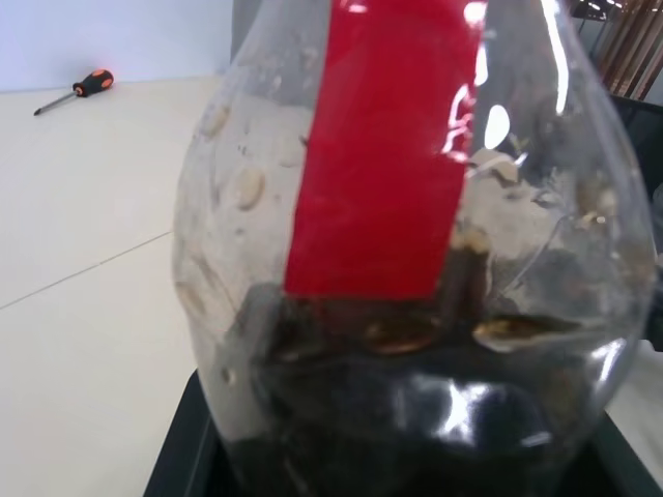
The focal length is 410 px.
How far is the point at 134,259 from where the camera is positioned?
30.6 centimetres

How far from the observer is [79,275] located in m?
0.281

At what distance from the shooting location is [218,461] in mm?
61

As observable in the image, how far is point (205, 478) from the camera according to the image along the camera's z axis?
0.058 meters

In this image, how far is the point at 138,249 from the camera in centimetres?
31.7

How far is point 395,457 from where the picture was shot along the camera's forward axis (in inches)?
2.55

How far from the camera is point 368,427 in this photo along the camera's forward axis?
67 mm

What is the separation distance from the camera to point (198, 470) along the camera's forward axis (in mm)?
58

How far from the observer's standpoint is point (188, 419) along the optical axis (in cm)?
6.7
